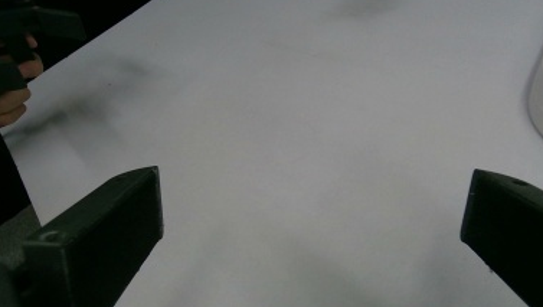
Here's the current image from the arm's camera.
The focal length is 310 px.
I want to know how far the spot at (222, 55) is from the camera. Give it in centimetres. It's roughly 33.1 centimetres from the lens.
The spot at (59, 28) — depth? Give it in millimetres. Somewhere near 305 millimetres.
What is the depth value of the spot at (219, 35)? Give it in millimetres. Maybe 362 millimetres.
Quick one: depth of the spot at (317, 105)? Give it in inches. About 9.2 inches from the camera.
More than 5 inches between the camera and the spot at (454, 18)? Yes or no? yes
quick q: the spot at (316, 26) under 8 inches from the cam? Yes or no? no
